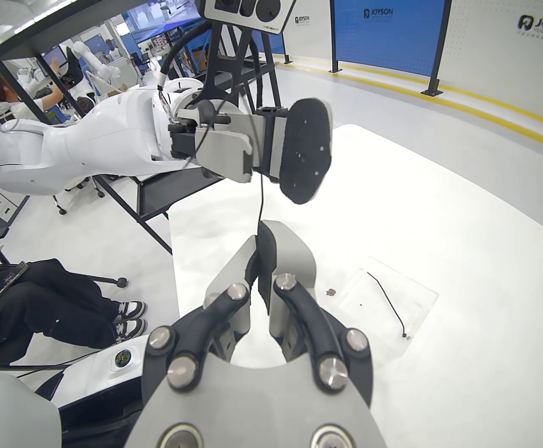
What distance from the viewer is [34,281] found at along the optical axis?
66.5 centimetres

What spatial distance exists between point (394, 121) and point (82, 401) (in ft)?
6.869

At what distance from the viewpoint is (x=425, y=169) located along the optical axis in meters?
0.423

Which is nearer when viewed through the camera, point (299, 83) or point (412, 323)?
point (412, 323)

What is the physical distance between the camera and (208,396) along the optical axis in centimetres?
5.3

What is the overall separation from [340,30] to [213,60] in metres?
2.470

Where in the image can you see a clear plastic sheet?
(418,297)

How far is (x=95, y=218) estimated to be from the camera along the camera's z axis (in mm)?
1580

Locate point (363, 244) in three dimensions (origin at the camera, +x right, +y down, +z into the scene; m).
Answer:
(0.172, 0.047, 0.349)

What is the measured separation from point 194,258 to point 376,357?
13.21 inches

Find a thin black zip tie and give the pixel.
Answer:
(262, 199)

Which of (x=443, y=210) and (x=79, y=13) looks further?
(x=79, y=13)

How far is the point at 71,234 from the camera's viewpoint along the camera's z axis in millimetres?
1517

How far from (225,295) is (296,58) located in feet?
11.200

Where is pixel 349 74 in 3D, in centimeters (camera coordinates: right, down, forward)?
(91.7, -149.2, 209.3)

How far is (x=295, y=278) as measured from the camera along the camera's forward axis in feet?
0.269

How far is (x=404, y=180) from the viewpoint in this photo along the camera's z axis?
0.417m

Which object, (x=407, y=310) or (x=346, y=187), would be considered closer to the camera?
(x=407, y=310)

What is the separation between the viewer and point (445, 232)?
0.324m
